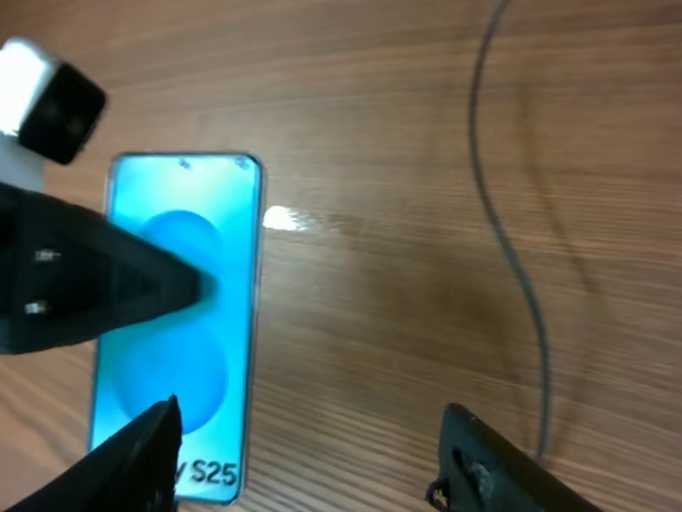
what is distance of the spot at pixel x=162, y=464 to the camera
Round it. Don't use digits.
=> Eight centimetres
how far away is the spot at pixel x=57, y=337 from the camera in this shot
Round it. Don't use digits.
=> Seventeen centimetres
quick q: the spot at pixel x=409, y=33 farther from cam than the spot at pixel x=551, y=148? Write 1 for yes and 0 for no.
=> 1
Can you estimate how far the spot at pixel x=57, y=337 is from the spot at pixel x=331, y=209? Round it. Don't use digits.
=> Twenty-two centimetres
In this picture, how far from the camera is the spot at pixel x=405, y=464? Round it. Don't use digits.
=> Thirty centimetres
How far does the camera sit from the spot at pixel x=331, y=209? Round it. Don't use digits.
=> Thirty-six centimetres
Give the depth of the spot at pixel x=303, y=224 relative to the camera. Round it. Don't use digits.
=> Thirty-seven centimetres
